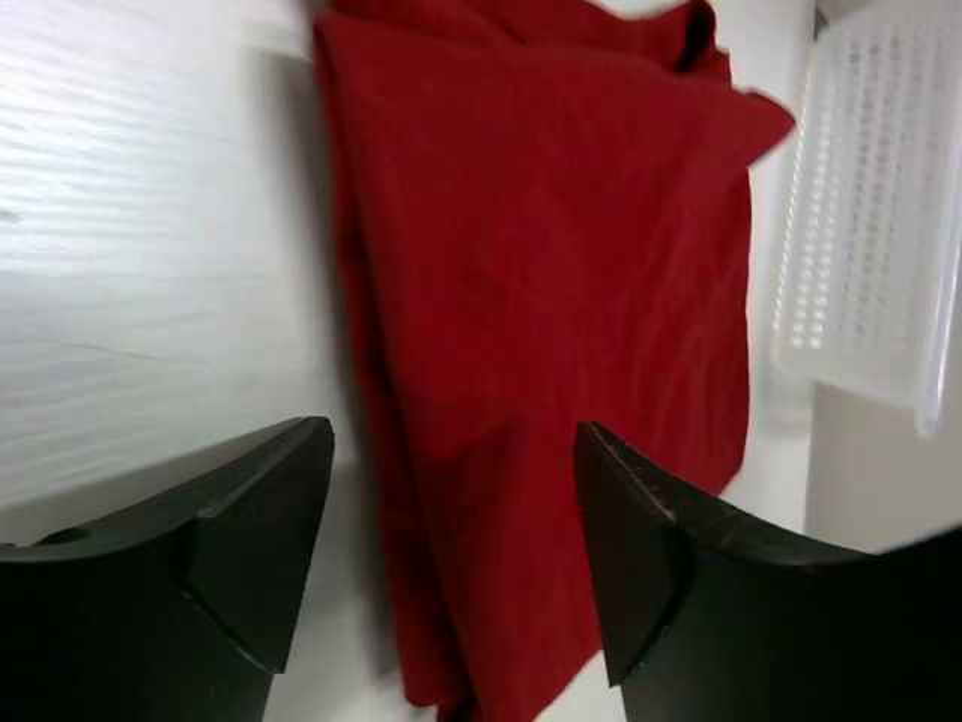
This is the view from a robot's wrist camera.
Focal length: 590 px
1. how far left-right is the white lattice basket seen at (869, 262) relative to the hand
right: 29.4 centimeters
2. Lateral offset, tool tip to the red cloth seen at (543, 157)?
right: 2.8 centimeters
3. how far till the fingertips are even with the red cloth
9.1 centimeters
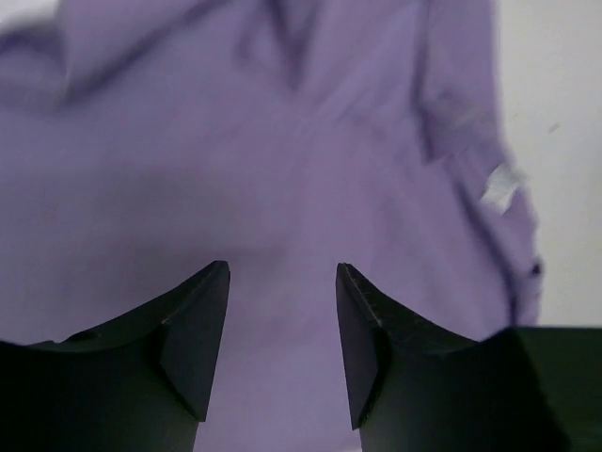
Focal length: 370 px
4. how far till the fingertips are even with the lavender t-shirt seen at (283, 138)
11.5 centimeters
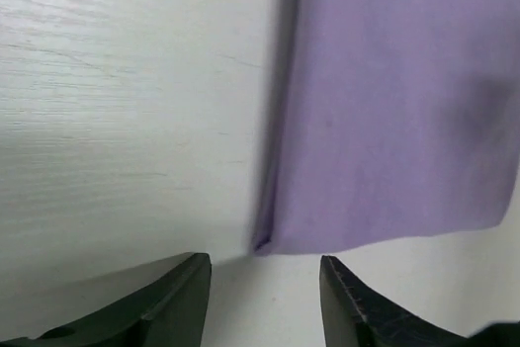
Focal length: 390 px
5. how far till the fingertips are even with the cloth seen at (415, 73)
11.0 centimeters
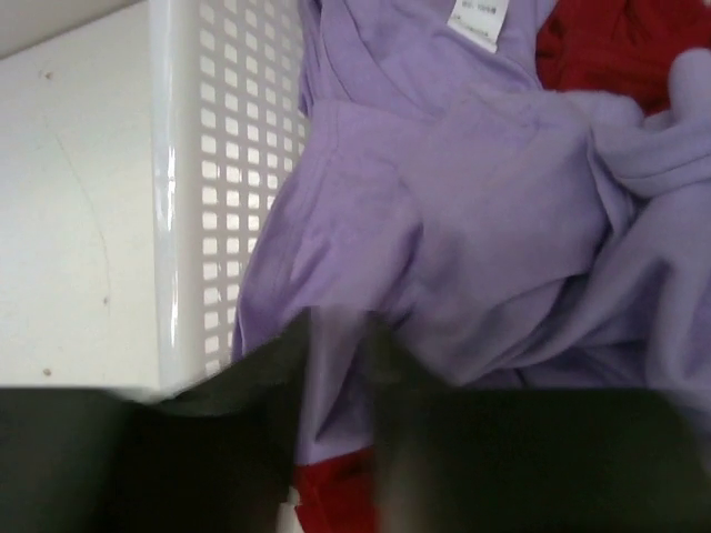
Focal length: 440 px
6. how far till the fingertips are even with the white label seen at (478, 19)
13.7 centimeters
